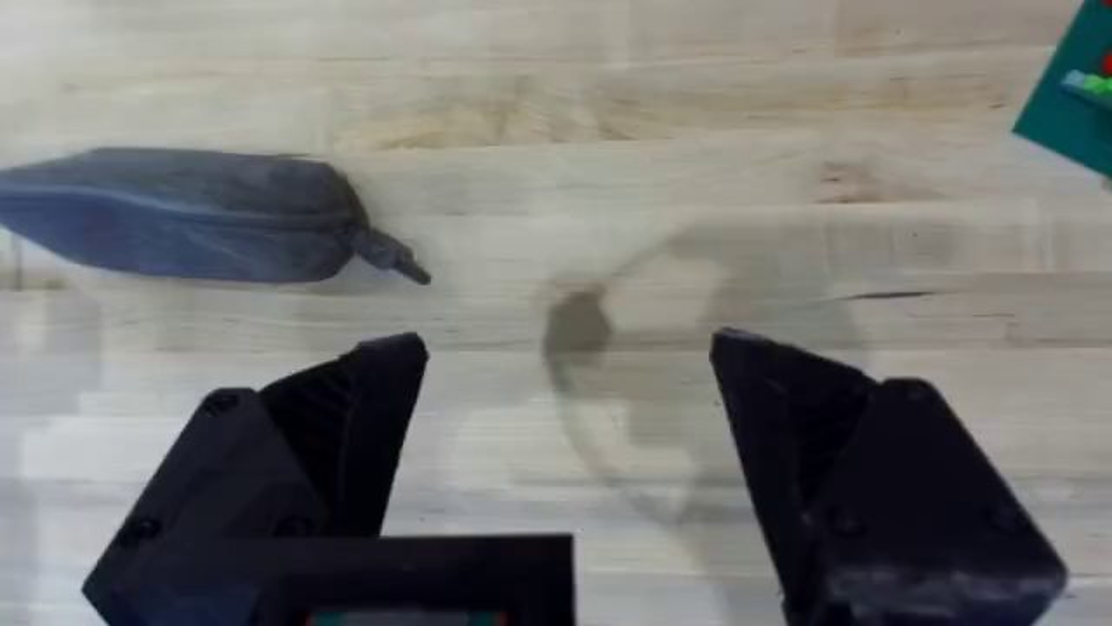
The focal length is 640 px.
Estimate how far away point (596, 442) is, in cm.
41.7
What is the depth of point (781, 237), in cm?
40.2
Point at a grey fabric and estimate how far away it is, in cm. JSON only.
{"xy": [186, 214], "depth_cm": 34.9}
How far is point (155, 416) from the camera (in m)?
0.452
